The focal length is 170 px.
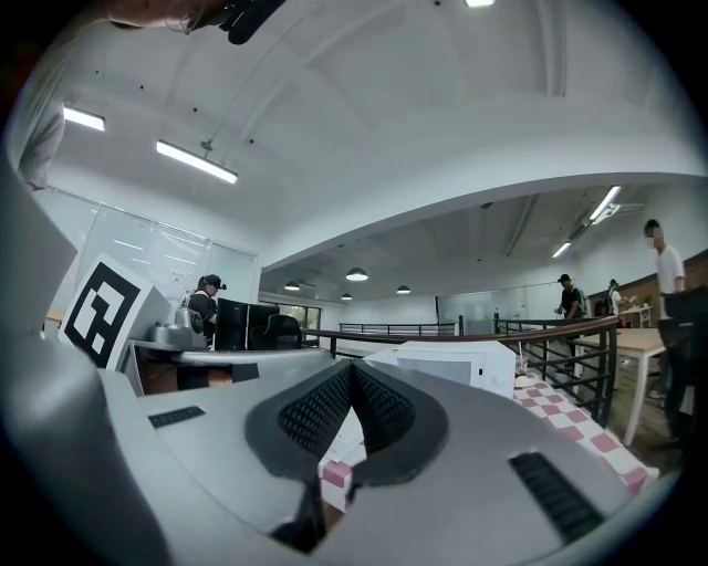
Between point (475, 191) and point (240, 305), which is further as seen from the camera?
point (240, 305)

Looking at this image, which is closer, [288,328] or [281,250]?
[288,328]

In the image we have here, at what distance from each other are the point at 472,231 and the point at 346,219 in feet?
12.244

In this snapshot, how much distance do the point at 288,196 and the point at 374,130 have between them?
2172 mm

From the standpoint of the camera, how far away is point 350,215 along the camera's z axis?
1.987 meters

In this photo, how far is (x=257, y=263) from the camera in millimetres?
3101

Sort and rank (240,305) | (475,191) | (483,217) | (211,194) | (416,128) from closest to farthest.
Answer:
(475,191)
(240,305)
(416,128)
(211,194)
(483,217)

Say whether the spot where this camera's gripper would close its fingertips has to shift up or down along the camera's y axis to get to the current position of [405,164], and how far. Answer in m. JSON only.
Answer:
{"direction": "up", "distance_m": 1.368}

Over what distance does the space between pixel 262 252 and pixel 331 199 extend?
1939 mm

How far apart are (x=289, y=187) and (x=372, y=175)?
209.5 cm

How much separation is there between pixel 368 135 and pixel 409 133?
71.8 cm

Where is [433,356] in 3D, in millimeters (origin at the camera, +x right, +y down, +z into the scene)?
(279, 277, 536)

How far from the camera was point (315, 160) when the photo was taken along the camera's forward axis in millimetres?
2562

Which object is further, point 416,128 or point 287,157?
point 287,157

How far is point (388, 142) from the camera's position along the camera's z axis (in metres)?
1.836

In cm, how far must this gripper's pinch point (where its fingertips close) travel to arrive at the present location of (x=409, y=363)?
61.1

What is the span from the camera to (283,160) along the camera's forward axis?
97.88 inches

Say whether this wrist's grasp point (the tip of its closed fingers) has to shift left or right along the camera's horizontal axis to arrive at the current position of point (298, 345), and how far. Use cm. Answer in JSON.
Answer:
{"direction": "left", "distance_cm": 52.5}

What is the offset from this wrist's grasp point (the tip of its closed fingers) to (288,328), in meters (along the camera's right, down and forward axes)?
(-0.571, 0.375, 1.243)

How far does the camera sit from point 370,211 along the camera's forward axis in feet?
5.905

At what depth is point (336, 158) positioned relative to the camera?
2419 mm

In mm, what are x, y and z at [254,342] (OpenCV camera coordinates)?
(-737, 462, 1076)

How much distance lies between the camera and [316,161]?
2.591 m

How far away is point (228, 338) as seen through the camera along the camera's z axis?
1.166 m

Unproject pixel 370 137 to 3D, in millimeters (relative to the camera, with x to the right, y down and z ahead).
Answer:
(219, -2119, 2047)

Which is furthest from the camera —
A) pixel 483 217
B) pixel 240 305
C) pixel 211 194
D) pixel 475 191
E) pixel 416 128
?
pixel 483 217

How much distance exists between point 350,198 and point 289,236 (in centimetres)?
141.1
